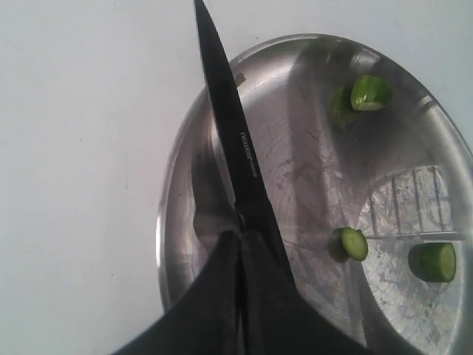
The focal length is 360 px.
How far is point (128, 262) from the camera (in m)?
0.170
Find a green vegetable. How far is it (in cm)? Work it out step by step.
Location: (372, 92)
Opposite edges: (351, 93), (391, 93)
Apparent size = 391 − 351 = 40 px
Real size ≈ 2.8 cm
Distance from the camera = focal length × real size / apparent size = 360 × 2.8 / 40 = 25.2 cm
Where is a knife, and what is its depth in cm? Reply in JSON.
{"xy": [252, 203], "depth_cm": 15.2}
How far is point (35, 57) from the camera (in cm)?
17.2
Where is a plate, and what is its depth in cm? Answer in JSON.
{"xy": [389, 177], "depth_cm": 26.7}
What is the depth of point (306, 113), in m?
0.244
